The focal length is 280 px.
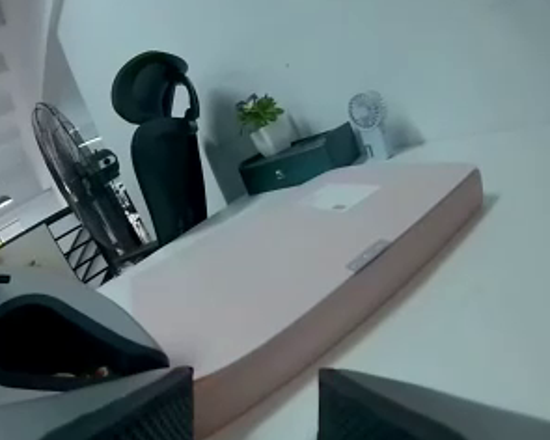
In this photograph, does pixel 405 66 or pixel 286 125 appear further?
pixel 286 125

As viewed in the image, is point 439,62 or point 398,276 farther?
point 439,62

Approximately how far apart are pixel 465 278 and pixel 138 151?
50.5cm

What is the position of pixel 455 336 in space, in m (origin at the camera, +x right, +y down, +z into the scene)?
(0.106, 0.068, 0.143)

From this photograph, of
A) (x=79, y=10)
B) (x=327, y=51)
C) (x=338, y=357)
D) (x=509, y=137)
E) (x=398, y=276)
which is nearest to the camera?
(x=338, y=357)

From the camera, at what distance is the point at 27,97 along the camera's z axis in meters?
2.46

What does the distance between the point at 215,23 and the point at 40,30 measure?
1.83 metres

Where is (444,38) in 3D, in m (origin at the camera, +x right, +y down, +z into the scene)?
(0.294, -0.312, 0.397)

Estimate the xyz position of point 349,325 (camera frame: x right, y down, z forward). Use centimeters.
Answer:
(5.0, 7.0, 17.8)

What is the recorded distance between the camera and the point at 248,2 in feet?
1.90

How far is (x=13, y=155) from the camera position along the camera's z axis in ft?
12.93

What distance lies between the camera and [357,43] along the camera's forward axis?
0.50m

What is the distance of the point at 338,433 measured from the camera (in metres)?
0.08

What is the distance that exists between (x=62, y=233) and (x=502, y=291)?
131.72 inches

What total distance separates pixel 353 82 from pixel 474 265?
0.48 m

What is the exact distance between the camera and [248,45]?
64.6 centimetres

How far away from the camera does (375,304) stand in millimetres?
187

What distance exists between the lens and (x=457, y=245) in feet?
0.70

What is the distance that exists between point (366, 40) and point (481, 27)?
0.21 m

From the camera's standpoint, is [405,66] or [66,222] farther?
[66,222]

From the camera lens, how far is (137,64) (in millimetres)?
513

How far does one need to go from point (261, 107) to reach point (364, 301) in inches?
20.41

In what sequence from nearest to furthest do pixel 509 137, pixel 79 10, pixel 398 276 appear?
pixel 398 276 → pixel 509 137 → pixel 79 10
